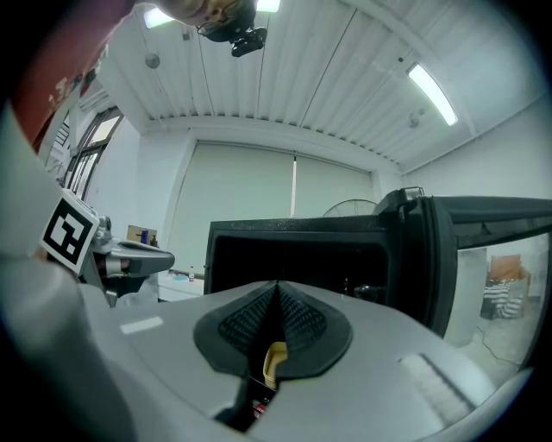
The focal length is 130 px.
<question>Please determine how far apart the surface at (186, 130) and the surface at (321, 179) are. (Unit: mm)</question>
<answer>Just about 2468 millimetres.</answer>
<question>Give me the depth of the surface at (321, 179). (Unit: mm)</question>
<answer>Looks like 2143 millimetres.</answer>
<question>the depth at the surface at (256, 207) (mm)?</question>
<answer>I'd say 1852 millimetres.</answer>
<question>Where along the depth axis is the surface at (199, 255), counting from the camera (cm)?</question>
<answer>156.3 centimetres from the camera.</answer>
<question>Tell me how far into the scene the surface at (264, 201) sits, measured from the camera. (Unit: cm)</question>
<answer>It's about 189.3 centimetres away.</answer>
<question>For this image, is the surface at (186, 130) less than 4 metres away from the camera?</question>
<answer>yes</answer>
